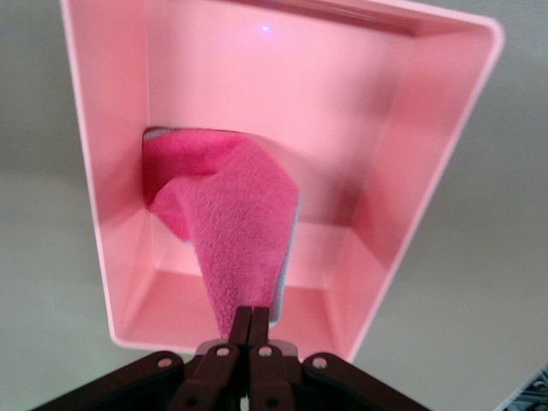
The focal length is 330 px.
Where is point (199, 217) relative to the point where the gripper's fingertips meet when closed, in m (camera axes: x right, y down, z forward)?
(-0.039, -0.053, 0.050)

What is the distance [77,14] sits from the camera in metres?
0.184

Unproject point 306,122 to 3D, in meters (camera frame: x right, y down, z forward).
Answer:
(0.028, -0.078, 0.309)

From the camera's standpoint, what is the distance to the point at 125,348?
1.589 ft

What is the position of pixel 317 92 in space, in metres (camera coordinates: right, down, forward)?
(0.037, -0.102, 0.296)

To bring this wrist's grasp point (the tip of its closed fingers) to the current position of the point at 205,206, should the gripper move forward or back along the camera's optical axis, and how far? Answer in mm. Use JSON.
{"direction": "forward", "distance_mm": 53}

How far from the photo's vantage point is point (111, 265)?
0.937 feet

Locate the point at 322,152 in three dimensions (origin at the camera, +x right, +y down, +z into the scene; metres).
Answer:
(0.045, -0.053, 0.325)

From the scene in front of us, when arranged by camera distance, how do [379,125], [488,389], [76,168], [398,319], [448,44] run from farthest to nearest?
[488,389]
[398,319]
[76,168]
[379,125]
[448,44]

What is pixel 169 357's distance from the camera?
11.1 centimetres

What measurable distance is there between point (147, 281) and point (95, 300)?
0.360ft

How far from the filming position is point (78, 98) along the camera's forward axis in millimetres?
201

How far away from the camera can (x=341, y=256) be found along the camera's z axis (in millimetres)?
386

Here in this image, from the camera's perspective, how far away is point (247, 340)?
12.8cm

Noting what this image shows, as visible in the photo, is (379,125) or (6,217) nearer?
(379,125)

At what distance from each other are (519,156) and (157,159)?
35.6 centimetres

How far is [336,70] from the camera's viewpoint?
0.937 ft

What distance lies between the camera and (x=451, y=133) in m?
0.219

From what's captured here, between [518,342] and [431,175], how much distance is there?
413 millimetres

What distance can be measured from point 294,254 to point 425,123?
0.207 m

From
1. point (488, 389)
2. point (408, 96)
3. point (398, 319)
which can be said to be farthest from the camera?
point (488, 389)

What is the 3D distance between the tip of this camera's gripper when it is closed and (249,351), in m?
0.044

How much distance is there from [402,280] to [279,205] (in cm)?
28.5

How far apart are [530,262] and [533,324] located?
12.6 cm

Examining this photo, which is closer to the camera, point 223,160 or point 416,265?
point 223,160

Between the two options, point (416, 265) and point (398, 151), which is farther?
point (416, 265)

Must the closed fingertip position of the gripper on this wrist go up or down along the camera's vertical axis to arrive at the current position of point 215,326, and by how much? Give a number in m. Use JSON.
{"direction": "down", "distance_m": 0.068}
